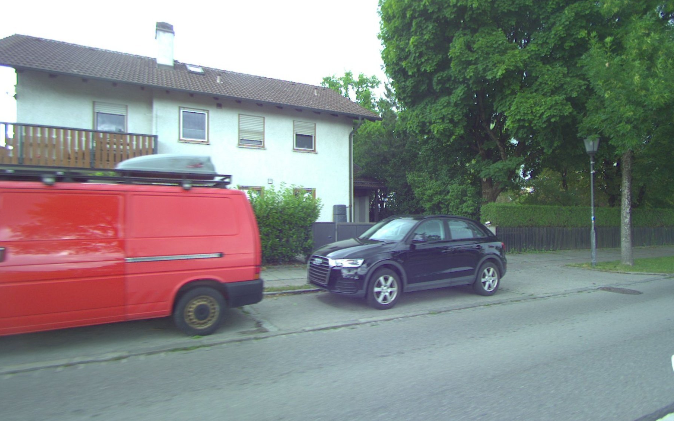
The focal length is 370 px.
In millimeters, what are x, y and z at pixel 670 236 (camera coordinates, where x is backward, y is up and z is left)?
(-22274, -1503, -20126)

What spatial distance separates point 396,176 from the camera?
19393 mm

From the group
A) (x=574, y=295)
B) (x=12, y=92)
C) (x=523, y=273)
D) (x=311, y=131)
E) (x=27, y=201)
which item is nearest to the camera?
(x=27, y=201)

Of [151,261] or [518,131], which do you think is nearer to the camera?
[151,261]

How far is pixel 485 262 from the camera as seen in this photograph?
745cm

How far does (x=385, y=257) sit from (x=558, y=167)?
20509mm

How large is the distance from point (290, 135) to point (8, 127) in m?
9.08

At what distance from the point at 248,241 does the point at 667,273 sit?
1234cm

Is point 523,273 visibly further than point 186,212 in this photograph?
Yes

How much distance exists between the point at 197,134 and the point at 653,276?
15180mm

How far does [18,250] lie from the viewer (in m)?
3.81

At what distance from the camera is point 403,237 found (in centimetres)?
659

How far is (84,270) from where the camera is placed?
13.4 feet

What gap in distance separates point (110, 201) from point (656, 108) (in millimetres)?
12030

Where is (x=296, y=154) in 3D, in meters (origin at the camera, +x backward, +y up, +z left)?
(-15.62, 2.30, 1.71)

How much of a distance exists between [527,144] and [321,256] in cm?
1471

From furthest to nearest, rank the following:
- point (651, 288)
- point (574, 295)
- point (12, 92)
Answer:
point (12, 92) > point (651, 288) > point (574, 295)

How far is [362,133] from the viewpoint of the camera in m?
24.8

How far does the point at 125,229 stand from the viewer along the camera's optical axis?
434 centimetres

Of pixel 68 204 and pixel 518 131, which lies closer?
pixel 68 204

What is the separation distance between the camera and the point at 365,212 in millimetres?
23010

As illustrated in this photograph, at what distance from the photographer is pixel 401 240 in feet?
21.4

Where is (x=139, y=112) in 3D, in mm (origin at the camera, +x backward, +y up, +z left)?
(-13499, 3481, 7295)
